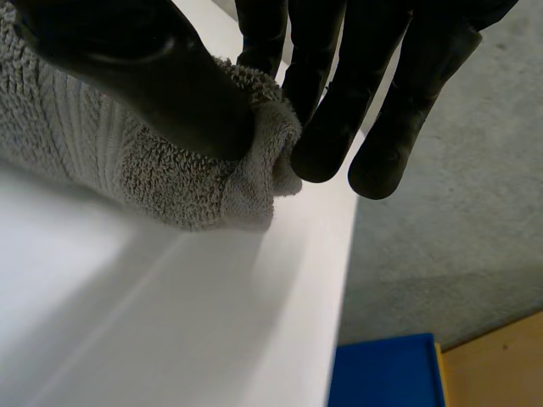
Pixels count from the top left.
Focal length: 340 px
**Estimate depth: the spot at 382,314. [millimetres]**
884 millimetres

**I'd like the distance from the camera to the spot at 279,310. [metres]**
0.241 metres

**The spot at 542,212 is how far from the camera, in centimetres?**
63.2 centimetres

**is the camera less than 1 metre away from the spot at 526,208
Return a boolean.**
true

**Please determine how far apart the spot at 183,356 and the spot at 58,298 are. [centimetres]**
7.0 centimetres

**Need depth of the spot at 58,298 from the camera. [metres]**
0.157 metres

